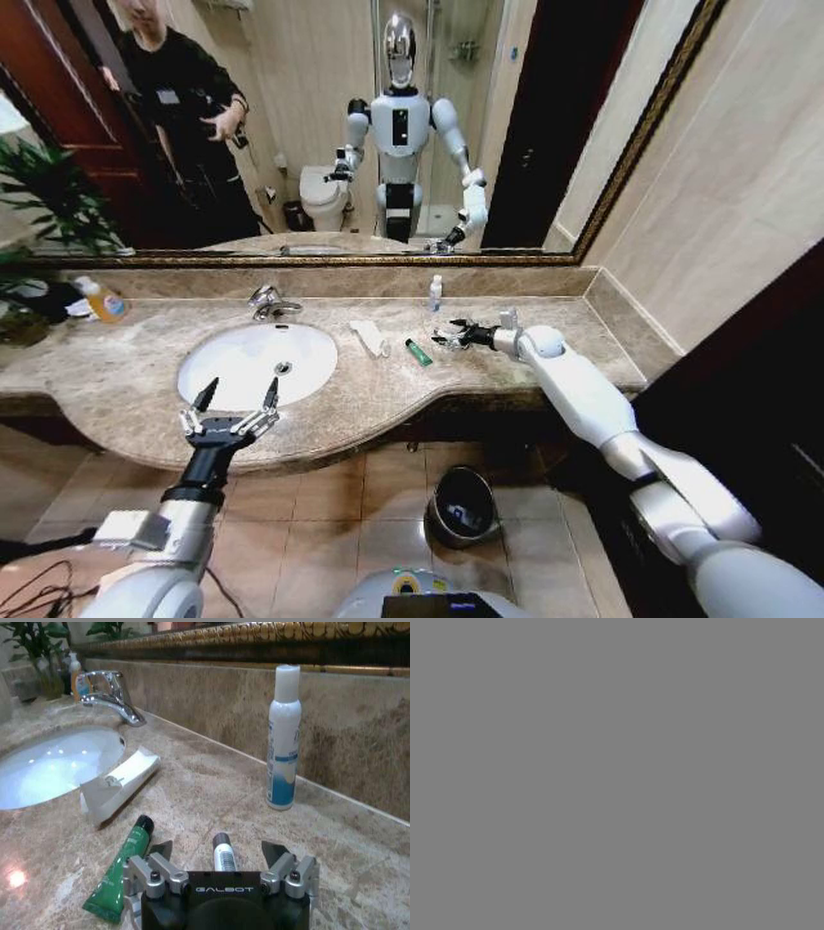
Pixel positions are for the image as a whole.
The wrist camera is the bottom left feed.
Prompt: Going by depth from the camera, is the small white-capped bottle located at <282, 737> the nearer one relative to the chrome tap located at <115, 697>?
[1] Yes
[2] No
Response: [1]

Prompt: Going by depth from the camera, is the point at <396, 848> the nearer one relative to the point at <261, 687>?
[1] No
[2] Yes
Response: [2]

Prompt: Going by depth from the camera, is the point at <72, 814> the nearer one relative to the point at <336, 753>?
[1] No
[2] Yes
Response: [1]

Prompt: Going by depth from the camera, is the point at <283, 699> the nearer one relative to the point at <220, 670>?
[1] No
[2] Yes
Response: [2]

Prompt: For this image, determine the depth of the point at <254, 737>.
[1] 195 millimeters
[2] 391 millimeters
[3] 1568 millimeters
[4] 783 millimeters
Response: [2]

